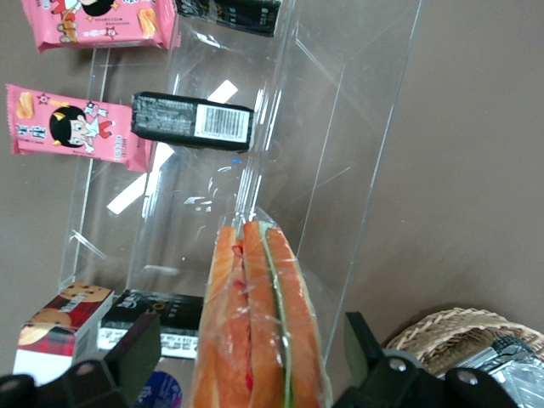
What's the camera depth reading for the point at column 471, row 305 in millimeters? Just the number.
396

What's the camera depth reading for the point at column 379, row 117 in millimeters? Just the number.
355

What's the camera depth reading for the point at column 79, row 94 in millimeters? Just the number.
328

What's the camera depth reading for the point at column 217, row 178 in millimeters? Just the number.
350

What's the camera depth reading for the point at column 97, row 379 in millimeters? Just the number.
92

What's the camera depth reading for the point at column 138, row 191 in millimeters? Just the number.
346

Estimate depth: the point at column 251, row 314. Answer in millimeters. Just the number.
141

